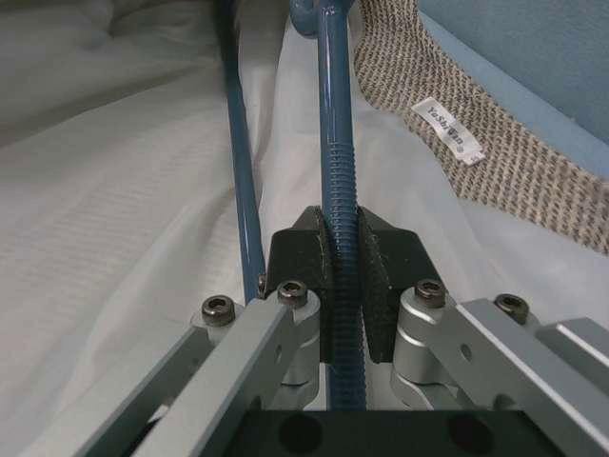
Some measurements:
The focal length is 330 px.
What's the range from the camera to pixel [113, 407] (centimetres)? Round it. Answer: 7 cm
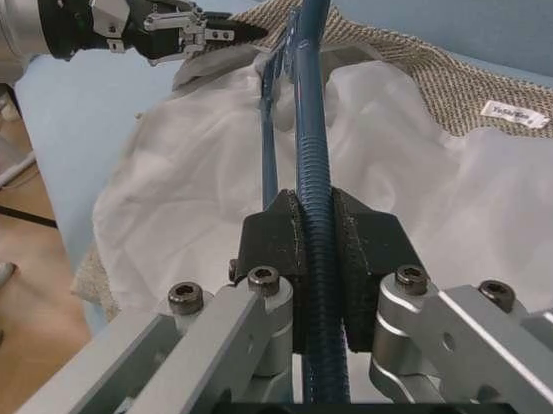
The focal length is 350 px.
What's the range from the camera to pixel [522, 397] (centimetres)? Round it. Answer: 6 cm
